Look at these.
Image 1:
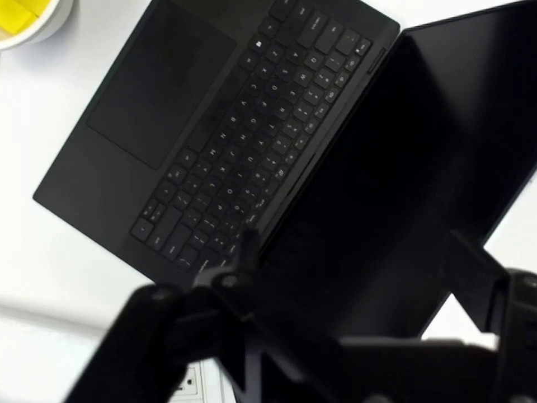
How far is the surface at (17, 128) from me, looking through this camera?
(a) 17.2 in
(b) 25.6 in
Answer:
a
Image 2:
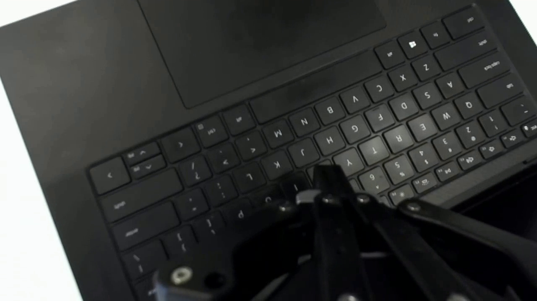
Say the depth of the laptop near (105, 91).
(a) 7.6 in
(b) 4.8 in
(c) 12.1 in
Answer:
a
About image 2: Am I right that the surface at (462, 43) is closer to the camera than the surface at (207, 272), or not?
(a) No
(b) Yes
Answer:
a
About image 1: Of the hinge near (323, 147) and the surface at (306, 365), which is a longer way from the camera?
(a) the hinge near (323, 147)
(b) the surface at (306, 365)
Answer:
a
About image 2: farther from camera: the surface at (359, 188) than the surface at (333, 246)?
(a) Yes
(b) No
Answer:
a
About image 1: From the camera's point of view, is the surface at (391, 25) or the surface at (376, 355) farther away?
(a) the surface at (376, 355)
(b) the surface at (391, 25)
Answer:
b
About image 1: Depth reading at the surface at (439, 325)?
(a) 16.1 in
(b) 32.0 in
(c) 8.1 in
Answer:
a
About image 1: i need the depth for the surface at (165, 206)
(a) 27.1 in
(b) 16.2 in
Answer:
b
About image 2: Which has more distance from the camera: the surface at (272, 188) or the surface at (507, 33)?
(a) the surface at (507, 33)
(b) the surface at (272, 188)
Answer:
a
